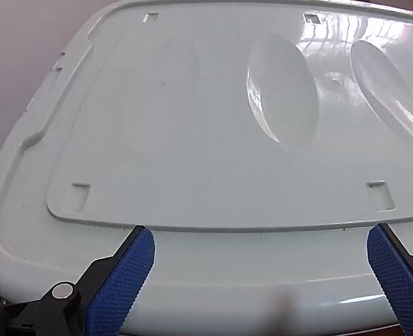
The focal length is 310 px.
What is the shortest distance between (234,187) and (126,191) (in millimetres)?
79

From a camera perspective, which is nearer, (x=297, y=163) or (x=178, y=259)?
(x=178, y=259)

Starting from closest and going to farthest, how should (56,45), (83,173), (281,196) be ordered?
(281,196) < (83,173) < (56,45)

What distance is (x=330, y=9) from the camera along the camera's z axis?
393mm

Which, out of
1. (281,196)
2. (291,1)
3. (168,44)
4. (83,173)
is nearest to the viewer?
(281,196)

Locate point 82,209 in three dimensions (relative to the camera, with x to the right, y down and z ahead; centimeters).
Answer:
(-9.1, 3.0, 20.9)

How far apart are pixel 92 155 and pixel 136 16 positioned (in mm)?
258

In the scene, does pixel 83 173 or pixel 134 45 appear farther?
pixel 134 45

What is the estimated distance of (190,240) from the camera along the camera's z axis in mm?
193

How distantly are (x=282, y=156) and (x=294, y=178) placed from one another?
0.02 metres

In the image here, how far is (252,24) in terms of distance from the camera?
1.189 feet

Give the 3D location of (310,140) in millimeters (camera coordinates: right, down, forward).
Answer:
(84, -22, 237)

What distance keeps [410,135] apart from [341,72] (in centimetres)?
10.5

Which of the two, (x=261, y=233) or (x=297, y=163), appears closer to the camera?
(x=261, y=233)

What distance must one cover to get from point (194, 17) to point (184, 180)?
0.26 meters

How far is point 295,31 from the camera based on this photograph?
350 millimetres

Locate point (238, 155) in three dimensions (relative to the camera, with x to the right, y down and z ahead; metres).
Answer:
(0.024, -0.010, 0.233)

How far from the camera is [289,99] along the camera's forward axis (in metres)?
0.27

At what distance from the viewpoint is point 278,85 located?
283mm

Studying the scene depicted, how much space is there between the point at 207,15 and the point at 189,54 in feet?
0.34

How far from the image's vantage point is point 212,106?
0.27 meters

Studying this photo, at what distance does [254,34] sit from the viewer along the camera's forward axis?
1.142 ft

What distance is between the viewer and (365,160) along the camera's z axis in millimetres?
219
